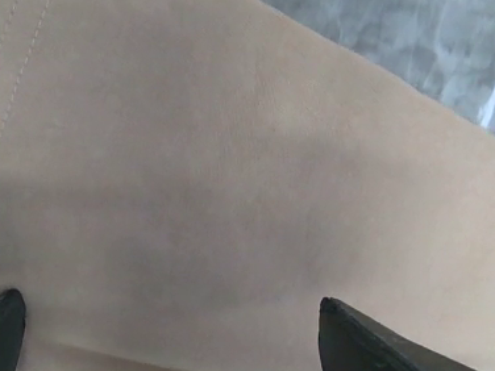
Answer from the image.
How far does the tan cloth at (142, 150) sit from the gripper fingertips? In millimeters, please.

45 mm

